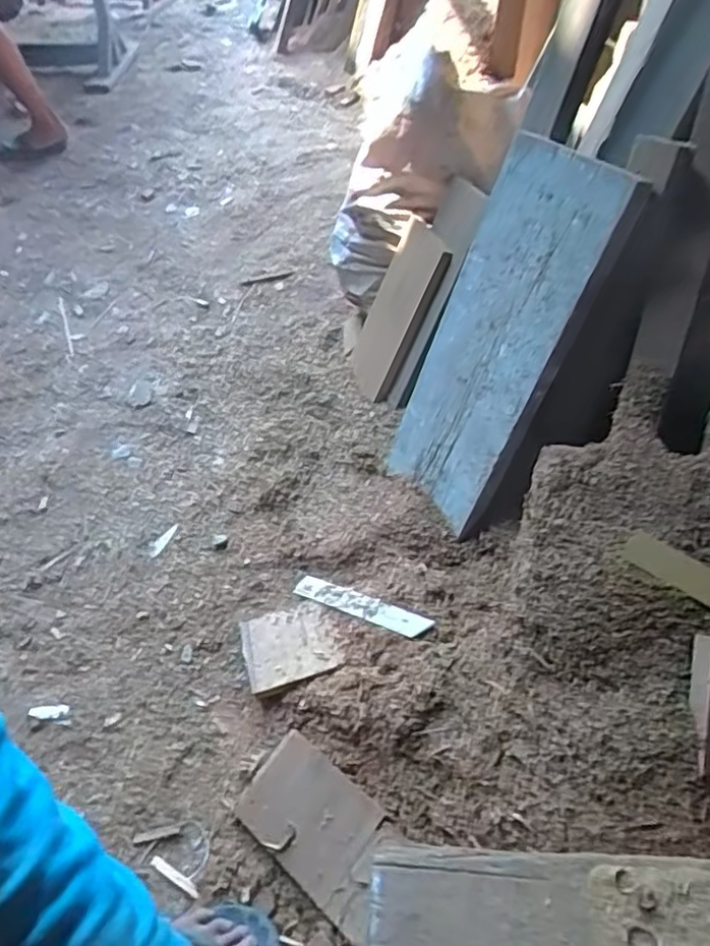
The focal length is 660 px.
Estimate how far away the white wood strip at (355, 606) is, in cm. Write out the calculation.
Edges: (298, 582), (427, 631)
Real span ≈ 23.8 cm
Apparent span = √((427 − 298)² + (631 − 582)²) = 138 px
Distance from the camera = focal length × real span ÷ apparent span = 660 × 23.8 ÷ 138 = 113.8 cm
